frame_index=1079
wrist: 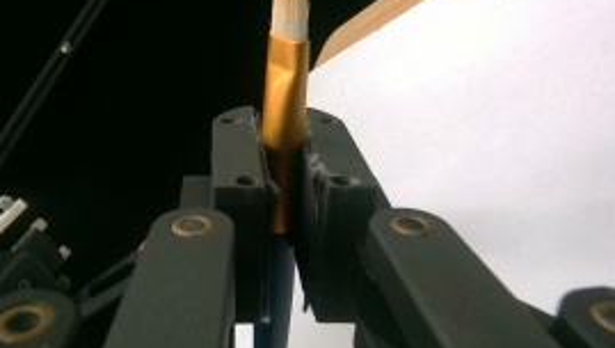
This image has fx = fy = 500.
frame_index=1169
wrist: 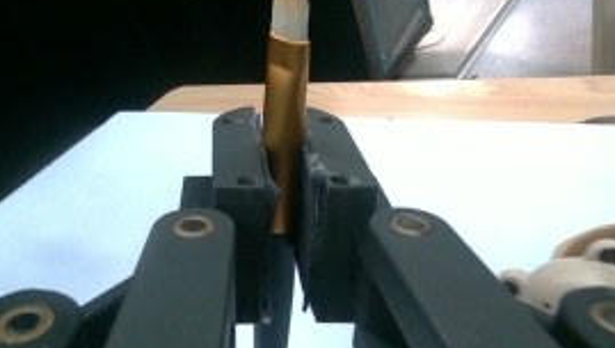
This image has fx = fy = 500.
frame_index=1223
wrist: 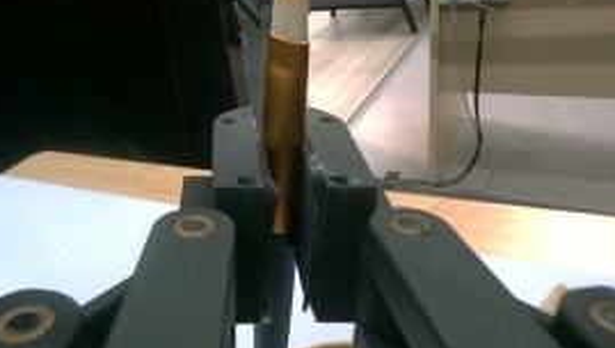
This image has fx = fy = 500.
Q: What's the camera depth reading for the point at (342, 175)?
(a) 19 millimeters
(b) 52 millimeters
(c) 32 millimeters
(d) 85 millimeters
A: d
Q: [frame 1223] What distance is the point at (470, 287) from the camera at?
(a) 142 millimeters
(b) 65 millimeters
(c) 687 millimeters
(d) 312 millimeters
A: b
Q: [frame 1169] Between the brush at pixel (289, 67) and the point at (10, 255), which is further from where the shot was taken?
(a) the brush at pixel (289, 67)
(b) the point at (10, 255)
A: b
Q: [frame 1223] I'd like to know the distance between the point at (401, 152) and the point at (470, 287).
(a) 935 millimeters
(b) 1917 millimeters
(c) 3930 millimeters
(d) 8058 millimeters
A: b
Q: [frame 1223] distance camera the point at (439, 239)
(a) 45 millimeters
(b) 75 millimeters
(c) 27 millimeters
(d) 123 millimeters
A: b
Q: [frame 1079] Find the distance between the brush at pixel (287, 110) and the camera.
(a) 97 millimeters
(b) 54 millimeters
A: a
